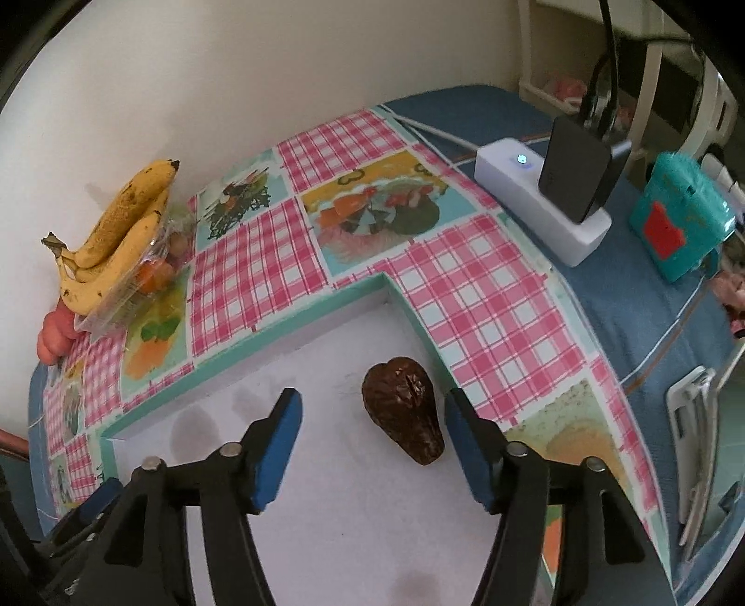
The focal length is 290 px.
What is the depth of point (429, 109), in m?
0.276
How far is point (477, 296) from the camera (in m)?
0.166
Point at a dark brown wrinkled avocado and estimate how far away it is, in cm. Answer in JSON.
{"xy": [396, 388], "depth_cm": 12.7}
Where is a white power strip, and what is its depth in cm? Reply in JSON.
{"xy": [508, 169], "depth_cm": 17.6}
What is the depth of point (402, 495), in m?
0.133
